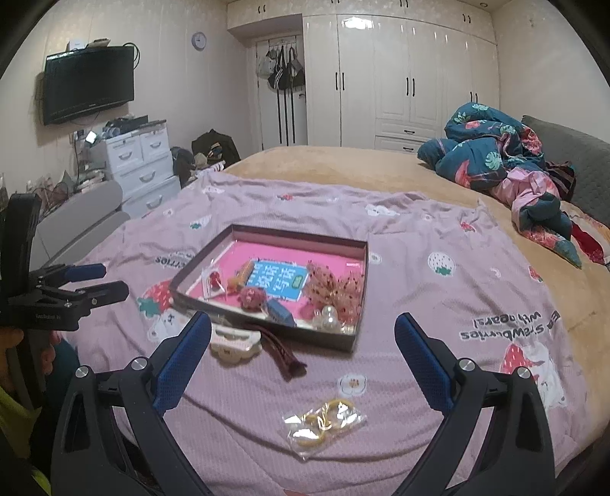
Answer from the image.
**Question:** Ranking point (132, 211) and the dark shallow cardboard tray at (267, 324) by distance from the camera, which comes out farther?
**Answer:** point (132, 211)

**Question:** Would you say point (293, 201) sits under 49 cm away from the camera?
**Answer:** No.

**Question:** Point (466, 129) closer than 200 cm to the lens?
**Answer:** Yes.

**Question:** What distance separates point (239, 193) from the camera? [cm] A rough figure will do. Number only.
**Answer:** 75

